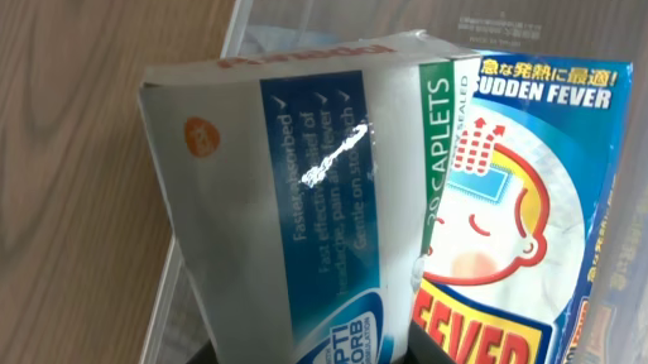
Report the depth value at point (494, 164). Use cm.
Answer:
15.6 centimetres
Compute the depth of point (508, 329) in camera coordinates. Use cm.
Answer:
14.9 centimetres
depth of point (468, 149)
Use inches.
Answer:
6.3 inches
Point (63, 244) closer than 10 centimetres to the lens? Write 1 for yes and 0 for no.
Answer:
0
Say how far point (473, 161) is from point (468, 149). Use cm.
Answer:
0.5 centimetres
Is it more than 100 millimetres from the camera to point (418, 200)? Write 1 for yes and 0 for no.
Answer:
0
